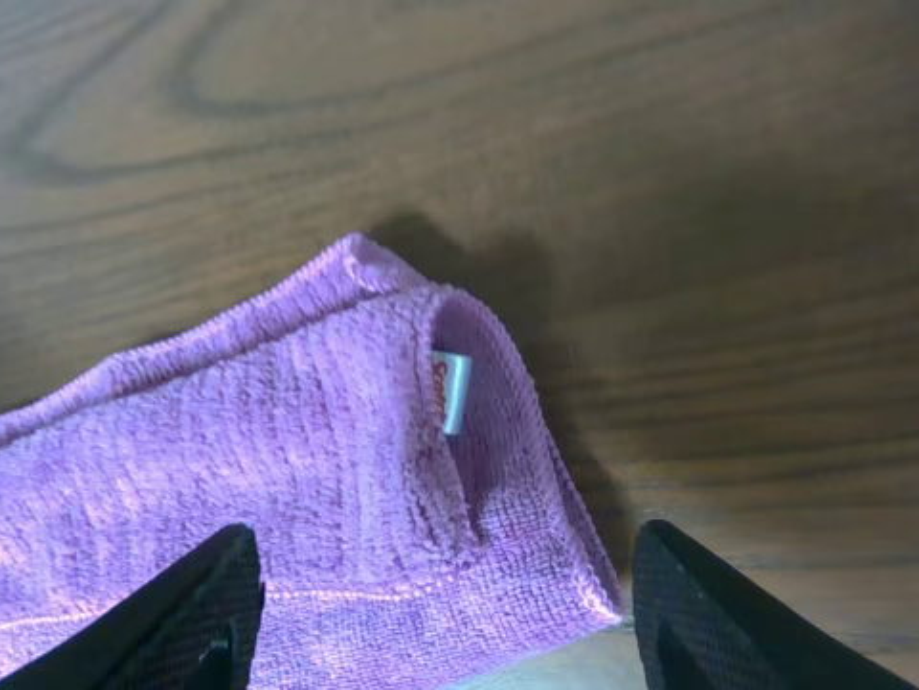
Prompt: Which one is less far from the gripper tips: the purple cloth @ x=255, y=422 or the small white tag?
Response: The small white tag.

